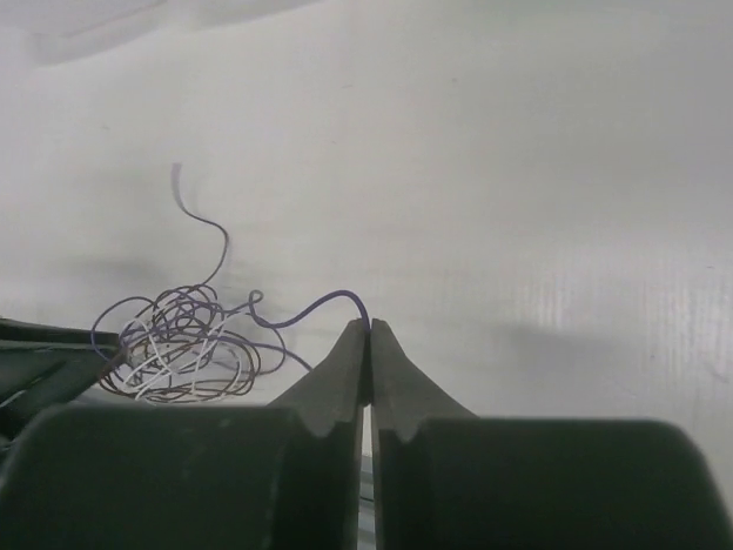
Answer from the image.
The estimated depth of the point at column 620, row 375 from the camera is 25.0 cm.
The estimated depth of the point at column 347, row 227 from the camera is 34.0 cm.
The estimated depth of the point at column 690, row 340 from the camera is 23.6 cm.
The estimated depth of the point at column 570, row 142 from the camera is 27.7 cm.
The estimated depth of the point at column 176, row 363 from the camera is 38.3 cm.
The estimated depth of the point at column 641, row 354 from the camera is 24.6 cm.
